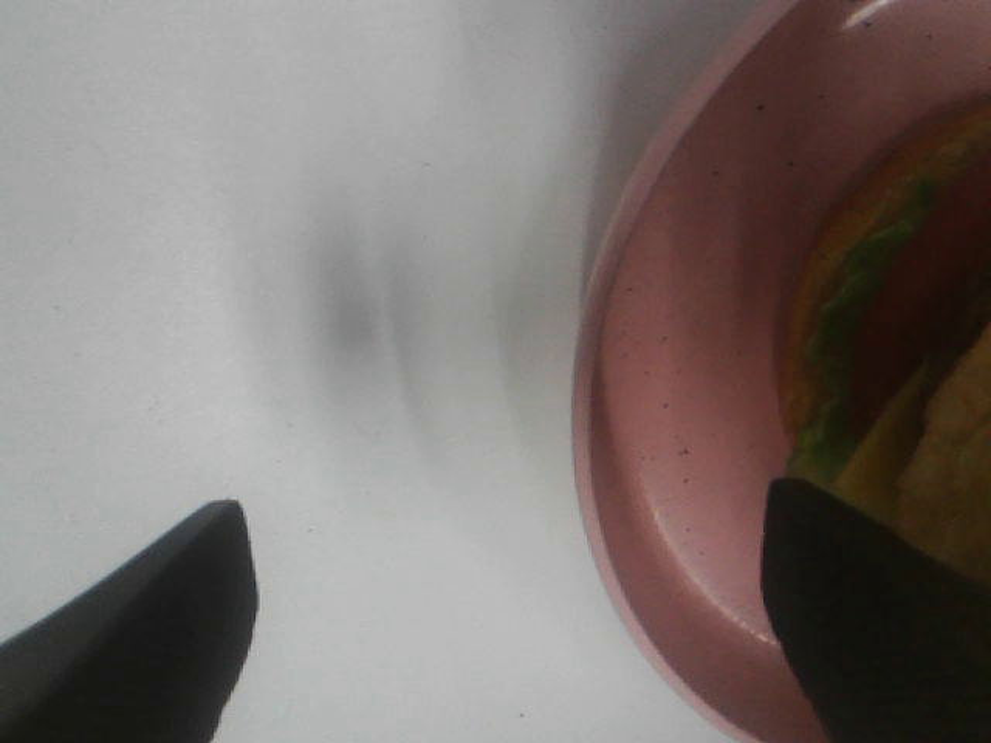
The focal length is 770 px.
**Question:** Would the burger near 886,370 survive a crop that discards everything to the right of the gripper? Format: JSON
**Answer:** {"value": "no"}

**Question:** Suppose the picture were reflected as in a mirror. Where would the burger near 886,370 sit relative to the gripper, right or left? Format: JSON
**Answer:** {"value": "left"}

